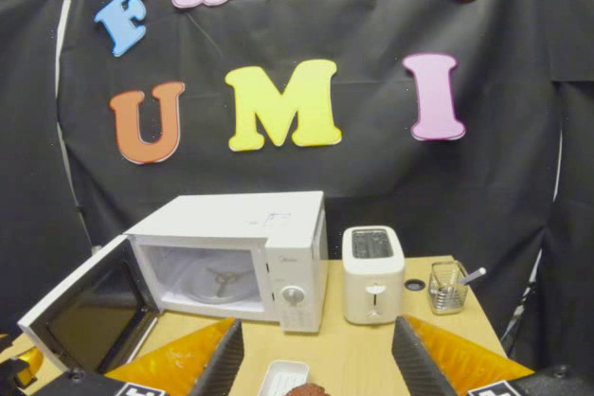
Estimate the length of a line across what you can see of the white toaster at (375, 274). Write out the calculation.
Physical span ≈ 11.7 cm
Edges: (344, 276), (404, 273)
Span in the image = √((404 - 344)² + (276 - 273)²) = 60 px
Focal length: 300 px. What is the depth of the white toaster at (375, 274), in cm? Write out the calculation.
Depth = focal length × physical span / span in the image = 300 × 11.7 / 60 = 58.5 cm
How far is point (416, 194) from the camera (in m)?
0.909
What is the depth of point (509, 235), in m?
0.893
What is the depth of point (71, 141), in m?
0.934
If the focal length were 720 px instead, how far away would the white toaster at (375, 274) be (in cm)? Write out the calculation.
Depth = focal length × physical span / span in the image = 720 × 11.7 / 60 = 140.4 cm
